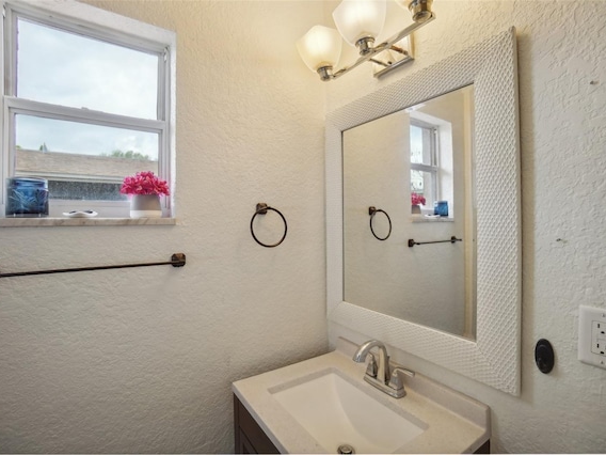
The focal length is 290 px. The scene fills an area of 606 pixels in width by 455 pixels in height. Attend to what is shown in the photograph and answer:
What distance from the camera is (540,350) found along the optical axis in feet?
2.28

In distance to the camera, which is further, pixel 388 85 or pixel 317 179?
pixel 317 179

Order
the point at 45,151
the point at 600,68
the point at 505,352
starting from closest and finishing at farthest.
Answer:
the point at 600,68 < the point at 505,352 < the point at 45,151

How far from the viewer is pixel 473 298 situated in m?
0.84

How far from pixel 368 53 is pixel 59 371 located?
1.39m

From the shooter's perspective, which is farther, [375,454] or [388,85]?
[388,85]

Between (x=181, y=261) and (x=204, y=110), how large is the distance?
56cm

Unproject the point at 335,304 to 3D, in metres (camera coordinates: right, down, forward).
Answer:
(0.15, 0.35, 1.31)

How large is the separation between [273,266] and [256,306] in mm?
175

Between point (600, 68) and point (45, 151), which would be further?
point (45, 151)

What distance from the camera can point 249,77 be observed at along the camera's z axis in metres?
1.20

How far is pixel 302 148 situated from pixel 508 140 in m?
0.79

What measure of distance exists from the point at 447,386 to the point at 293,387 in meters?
0.53

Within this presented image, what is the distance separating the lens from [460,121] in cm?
87

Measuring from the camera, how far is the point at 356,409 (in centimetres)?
104

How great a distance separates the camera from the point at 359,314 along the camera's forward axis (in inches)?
46.9

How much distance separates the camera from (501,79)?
745 mm

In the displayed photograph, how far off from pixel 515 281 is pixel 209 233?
0.98 meters

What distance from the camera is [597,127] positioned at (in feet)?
2.02

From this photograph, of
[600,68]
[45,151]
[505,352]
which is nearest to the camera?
[600,68]

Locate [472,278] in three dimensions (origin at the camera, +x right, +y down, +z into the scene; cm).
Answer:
(49, 15, 85)

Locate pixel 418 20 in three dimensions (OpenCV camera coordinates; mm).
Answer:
(326, -580, 818)

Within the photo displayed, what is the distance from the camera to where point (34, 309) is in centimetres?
88
